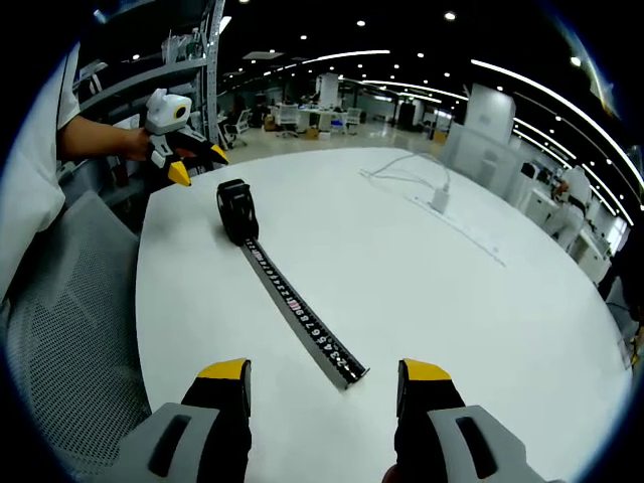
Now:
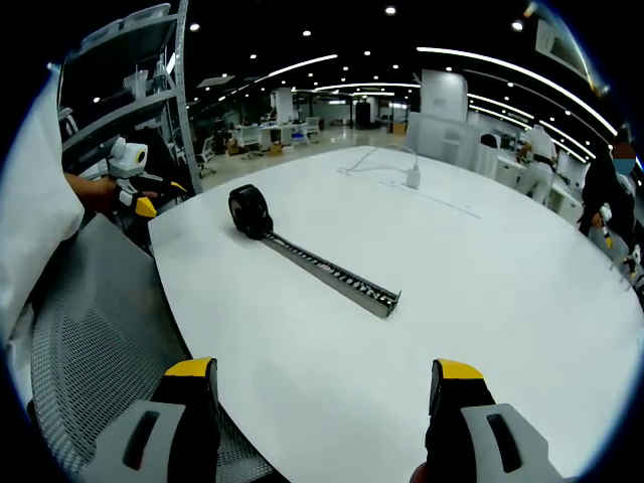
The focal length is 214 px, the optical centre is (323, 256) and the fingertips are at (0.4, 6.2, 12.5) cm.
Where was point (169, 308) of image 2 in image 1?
[134, 305]
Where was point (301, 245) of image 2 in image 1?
[279, 265]
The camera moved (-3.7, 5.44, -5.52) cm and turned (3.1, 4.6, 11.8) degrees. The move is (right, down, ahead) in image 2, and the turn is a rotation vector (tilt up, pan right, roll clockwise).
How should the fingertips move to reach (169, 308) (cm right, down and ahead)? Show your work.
Match in image 1: (134, 305)
Lens distortion: too large to triangulate
Depth ≈ 24.6 cm
Right of the camera ≈ -22.5 cm
Down from the camera ≈ 7.6 cm
From the fingertips = (right, down, depth) - fingertips = (-22.5, 7.6, 24.6) - (0.4, 6.2, 12.5) = (-22.9, 1.4, 12.1) cm
Is that point where the fingertips would close? no
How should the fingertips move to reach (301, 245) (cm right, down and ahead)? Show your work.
Match in image 1: (279, 265)
Lens distortion: small
Without the rotation = (279, 265) rotated by (-3.1, -4.6, -11.8) degrees = (265, 288)
Disparity in y = 288 - 245 = 43 px
Pixels from centre = 288 - 256 = 32 px
Depth = (focal length × move down - pixels from centre × move ahead) / disparity = (214 × 5.44 - 32 × (-5.52)) / 43 = (1164.16 - (-176.64)) / 43 = 1340.8 / 43 = 31.2 cm
Right of the camera = (x - centre x) × depth / focal length = (301 - 323) × 31.2 / 214 = -3.2 cm
Down from the camera = (y - centre y) × depth / focal length = (245 - 256) × 31.2 / 214 = -1.6 cm
From the fingertips = (right, down, depth) - fingertips = (-3.2, -1.6, 31.2) - (0.4, 6.2, 12.5) = (-3.6, -7.8, 18.7) cm
Is that point where the fingertips would close? no
